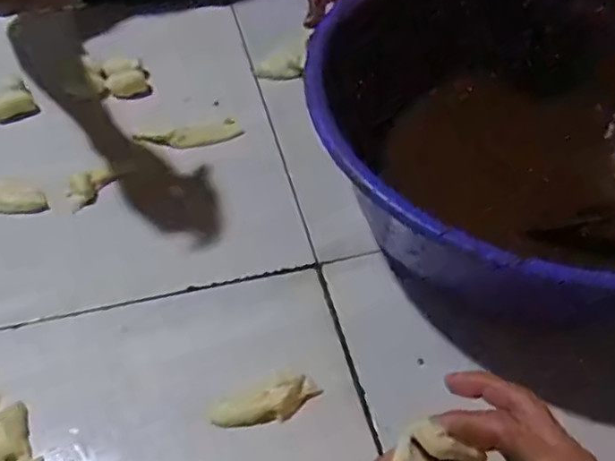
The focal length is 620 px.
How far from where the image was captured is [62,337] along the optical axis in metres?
0.533

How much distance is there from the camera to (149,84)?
75.0 cm

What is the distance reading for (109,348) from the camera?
21.08 inches

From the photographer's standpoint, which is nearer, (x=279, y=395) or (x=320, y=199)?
(x=279, y=395)

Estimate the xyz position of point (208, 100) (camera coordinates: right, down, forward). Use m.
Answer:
(-0.117, -0.153, 0.737)

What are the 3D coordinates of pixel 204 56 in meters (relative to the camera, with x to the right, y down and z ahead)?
(-0.129, -0.218, 0.788)

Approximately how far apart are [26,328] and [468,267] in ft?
1.522

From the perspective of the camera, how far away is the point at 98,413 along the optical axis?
50.5cm

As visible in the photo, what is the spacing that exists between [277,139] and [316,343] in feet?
0.782

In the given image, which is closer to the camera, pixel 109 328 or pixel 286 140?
pixel 109 328

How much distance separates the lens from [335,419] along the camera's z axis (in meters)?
0.567

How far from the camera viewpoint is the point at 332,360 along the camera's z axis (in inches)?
22.95

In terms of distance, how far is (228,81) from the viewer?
756 millimetres

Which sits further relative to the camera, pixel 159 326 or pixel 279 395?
pixel 159 326

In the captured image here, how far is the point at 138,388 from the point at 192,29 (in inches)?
19.52

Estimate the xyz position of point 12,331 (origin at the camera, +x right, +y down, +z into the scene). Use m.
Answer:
(-0.257, 0.088, 0.542)

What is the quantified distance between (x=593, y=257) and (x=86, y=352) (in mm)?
503

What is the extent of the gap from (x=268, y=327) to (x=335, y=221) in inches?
4.83

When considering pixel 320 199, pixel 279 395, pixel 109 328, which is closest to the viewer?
pixel 279 395

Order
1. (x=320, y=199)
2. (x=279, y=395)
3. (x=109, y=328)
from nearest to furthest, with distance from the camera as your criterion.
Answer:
(x=279, y=395)
(x=109, y=328)
(x=320, y=199)

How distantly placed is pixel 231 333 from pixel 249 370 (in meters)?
0.038

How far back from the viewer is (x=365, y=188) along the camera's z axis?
0.454 meters

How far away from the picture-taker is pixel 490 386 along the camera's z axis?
371mm
